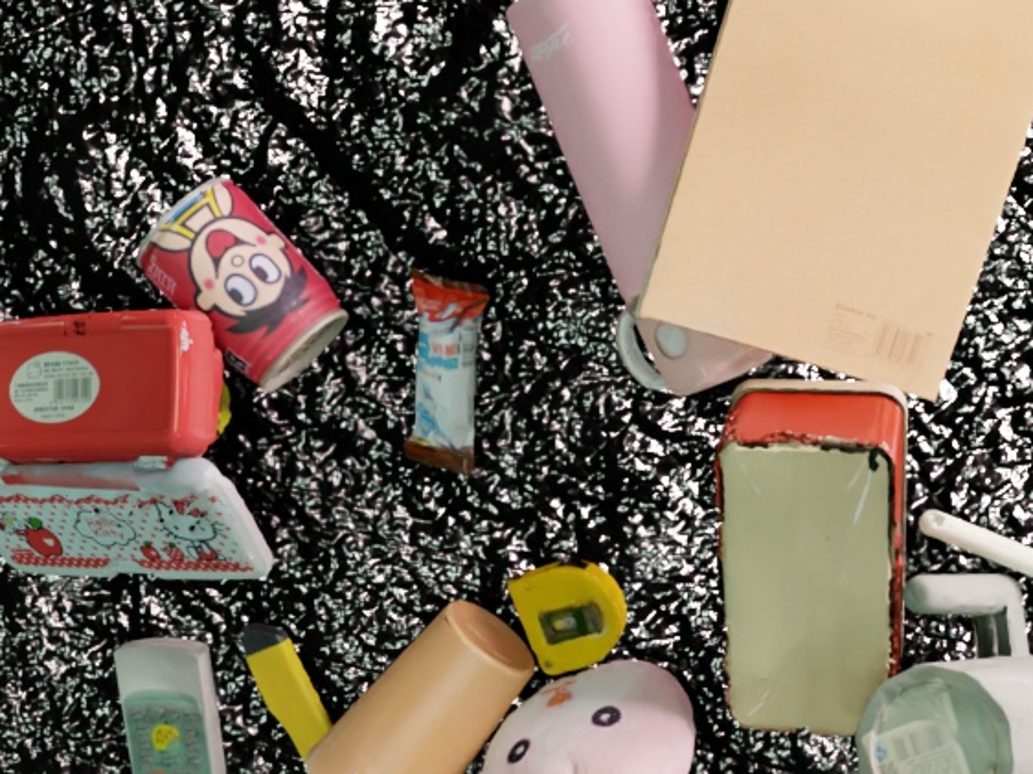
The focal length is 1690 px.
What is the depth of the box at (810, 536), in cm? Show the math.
Edge pixels: (810, 380), (810, 732)
Physical size ≈ 16.8 cm
Size in pixels = 732 - 380 = 352 px
Depth = focal length * physical size / size in pixels = 1690 * 16.8 / 352 = 80.7 cm
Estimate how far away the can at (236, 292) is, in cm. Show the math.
Edge pixels: (170, 208), (316, 358)
Physical size ≈ 10.8 cm
Size in pixels = sqrt((316 - 170)^2 + (358 - 208)^2) = 209 px
Depth = focal length * physical size / size in pixels = 1690 * 10.8 / 209 = 87.3 cm
